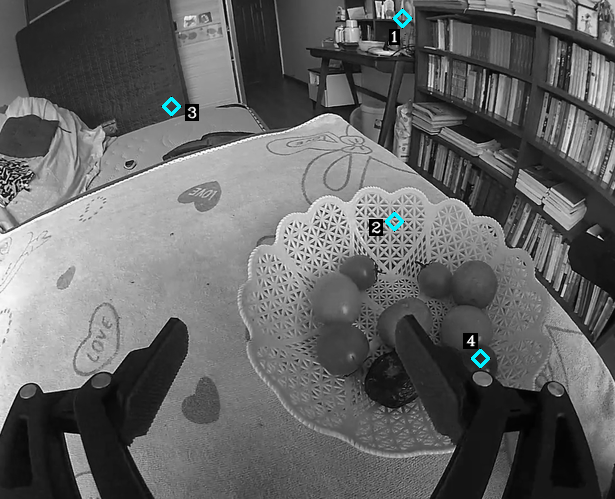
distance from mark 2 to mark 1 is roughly 82.0 inches
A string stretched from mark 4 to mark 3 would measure 121.1 inches.
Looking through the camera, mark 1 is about 57.8 inches away.
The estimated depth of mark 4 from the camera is 5.7 inches.
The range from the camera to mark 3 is 95.0 inches.
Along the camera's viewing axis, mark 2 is 10.1 inches out.
